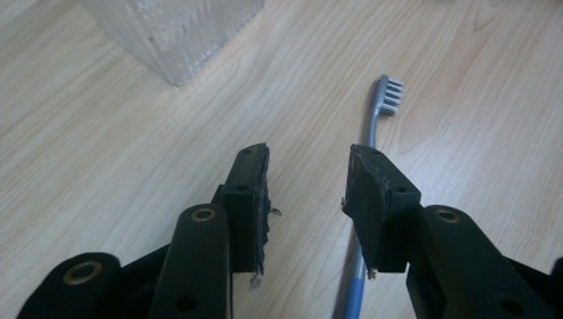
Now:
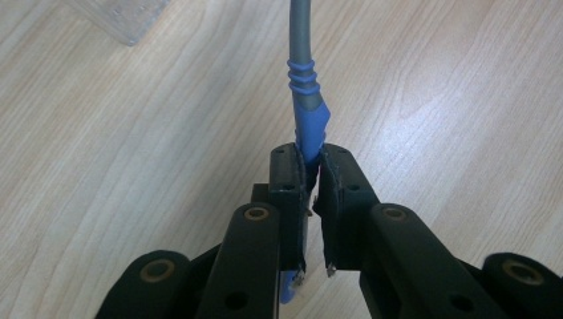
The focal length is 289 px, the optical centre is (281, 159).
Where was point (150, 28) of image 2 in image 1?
[195, 74]
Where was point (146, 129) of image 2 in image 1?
[183, 152]
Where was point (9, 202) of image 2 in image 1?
[51, 209]
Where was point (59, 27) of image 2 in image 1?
[122, 70]
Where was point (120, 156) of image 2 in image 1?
[156, 173]
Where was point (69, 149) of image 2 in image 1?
[113, 165]
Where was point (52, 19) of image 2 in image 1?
[118, 64]
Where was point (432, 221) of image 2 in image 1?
hidden
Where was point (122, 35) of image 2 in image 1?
[175, 76]
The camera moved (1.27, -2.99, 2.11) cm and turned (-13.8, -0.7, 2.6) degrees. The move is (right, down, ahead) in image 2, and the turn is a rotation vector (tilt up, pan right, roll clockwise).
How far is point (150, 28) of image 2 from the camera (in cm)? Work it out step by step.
In image 1: (195, 74)
Lens distortion: small
Corrected for the turn = (195, 74) rotated by (13.8, 0.7, -2.6) degrees = (184, -4)
Disparity in x = 184 - 150 = 34 px
Pixels from centre = 184 - 281 = -97 px
Depth = (focal length * move right - pixels from centre * move ahead) / disparity = (289 * 1.27 - (-97) * 2.11) / 34 = (367.03 - (-204.67)) / 34 = 571.7 / 34 = 16.8 cm
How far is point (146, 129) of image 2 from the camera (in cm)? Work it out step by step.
In image 1: (183, 152)
Lens distortion: small
Corrected for the turn = (183, 152) rotated by (13.8, 0.7, -2.6) degrees = (182, 85)
Disparity in y = 85 - 129 = -44 px
Pixels from centre = 85 - 159 = -74 px
Depth = (focal length * move down - pixels from centre * move ahead) / disparity = (289 * (-2.99) - (-74) * 2.11) / (-44) = (-864.11 - (-156.14)) / (-44) = -707.97 / (-44) = 16.1 cm
